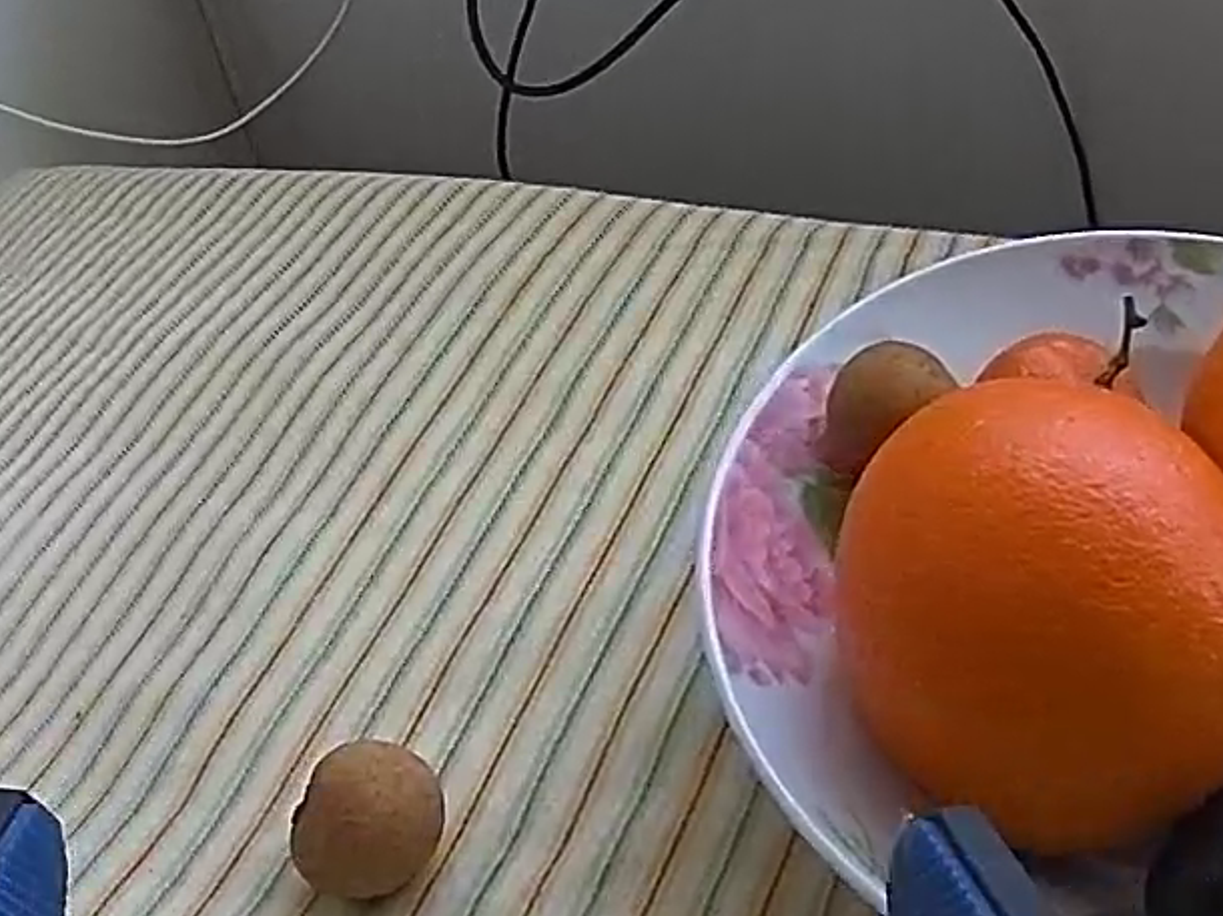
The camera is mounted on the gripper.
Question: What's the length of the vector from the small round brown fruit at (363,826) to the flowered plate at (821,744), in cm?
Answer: 7.3 centimetres

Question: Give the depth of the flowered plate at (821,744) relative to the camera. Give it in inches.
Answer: 6.9 inches

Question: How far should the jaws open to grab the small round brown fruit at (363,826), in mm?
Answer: 23 millimetres

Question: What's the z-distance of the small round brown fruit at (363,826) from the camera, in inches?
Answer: 7.6 inches

